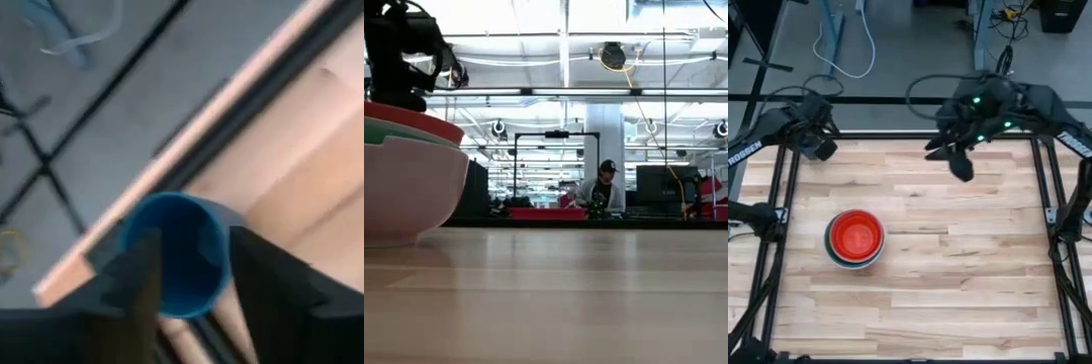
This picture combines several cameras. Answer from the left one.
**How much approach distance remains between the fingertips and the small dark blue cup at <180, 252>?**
0.15 m

